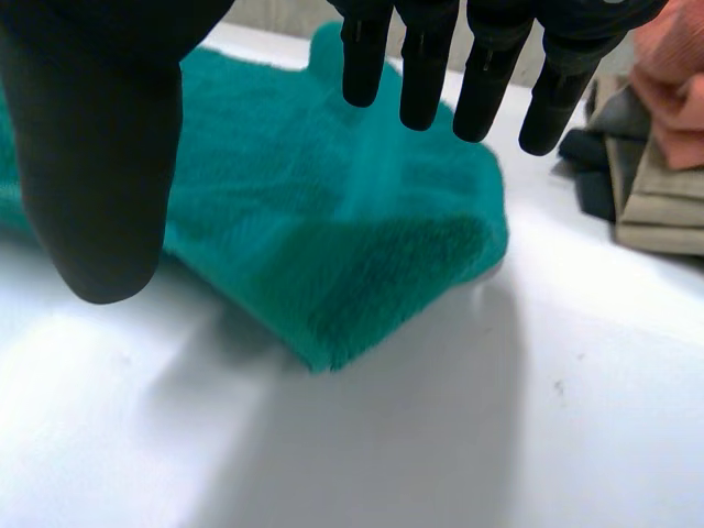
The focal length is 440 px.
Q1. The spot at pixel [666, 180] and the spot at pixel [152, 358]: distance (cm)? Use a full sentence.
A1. The distance from the spot at pixel [666, 180] to the spot at pixel [152, 358] is 26.1 cm.

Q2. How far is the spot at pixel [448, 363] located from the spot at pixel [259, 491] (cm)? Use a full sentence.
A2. The 3D distance between the spot at pixel [448, 363] and the spot at pixel [259, 491] comes to 8.1 cm.

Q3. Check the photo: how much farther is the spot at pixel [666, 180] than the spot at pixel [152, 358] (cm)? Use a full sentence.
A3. From the camera, the spot at pixel [666, 180] is more distant than the spot at pixel [152, 358] by 8.4 cm.

